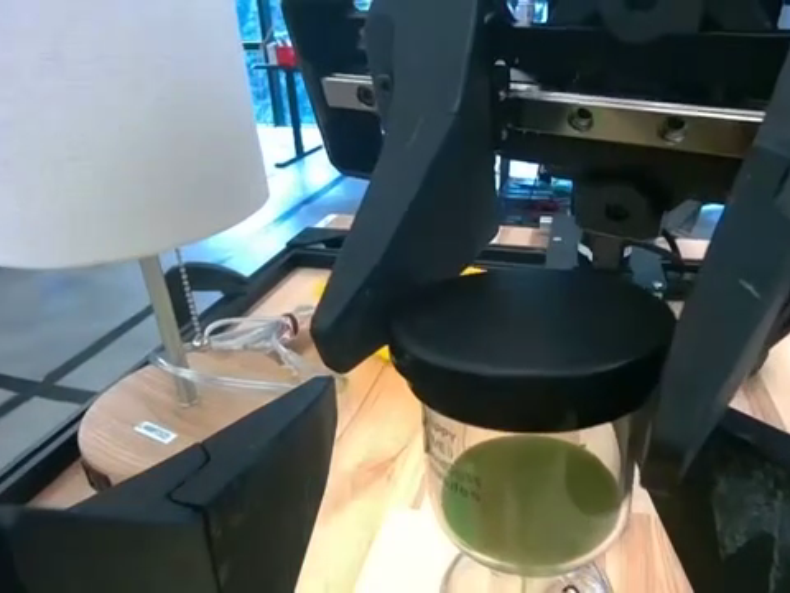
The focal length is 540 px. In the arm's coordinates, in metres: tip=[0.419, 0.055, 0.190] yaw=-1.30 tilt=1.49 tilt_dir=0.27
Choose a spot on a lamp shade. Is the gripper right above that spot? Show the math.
Lamp shade: pixel (96, 157)
Where the gripper would land: (487, 394)
Offset right in the image ≈ -0.165 m
Offset up in the image ≈ 0.153 m
Image right, in the arm's axes = (cos(yaw), sin(yaw)) = (cos(-1.30), sin(-1.30)) = (0.267, -0.964)
Image up, in the arm's axes = (-sin(yaw), cos(yaw)) = (0.964, 0.267)
Move = offset right * image right + offset up * image up = -0.165 * (0.267, -0.964) + 0.153 * (0.964, 0.267) = (0.103, 0.200) m
New position = tip + move = (0.419, 0.055) + (0.103, 0.200) = (0.522, 0.255) m
Length of the move = sqrt(0.103^2 + 0.200^2) = 0.225 m
Lined up (within 0.02 m)? 0.225 >= 0.02, so no
